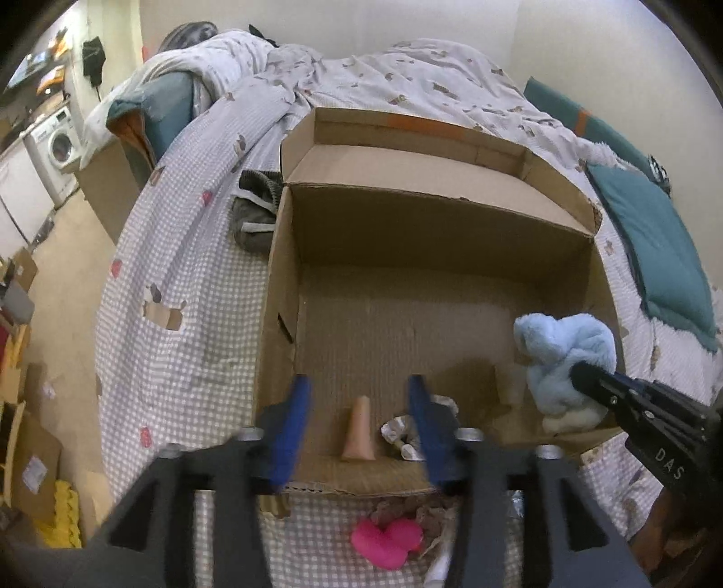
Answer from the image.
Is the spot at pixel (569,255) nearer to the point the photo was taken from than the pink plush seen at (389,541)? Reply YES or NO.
NO

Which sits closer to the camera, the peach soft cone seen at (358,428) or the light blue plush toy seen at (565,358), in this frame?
the light blue plush toy

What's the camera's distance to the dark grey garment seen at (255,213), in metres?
~0.300 m

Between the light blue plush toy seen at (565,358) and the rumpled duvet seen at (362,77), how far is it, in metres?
~1.026 m

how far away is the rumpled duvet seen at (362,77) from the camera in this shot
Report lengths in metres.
~0.727 m

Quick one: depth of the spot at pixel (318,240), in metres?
~0.222 m

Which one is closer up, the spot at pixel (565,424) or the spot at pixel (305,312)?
the spot at pixel (565,424)

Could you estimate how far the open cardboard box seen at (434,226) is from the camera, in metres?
~0.204 m

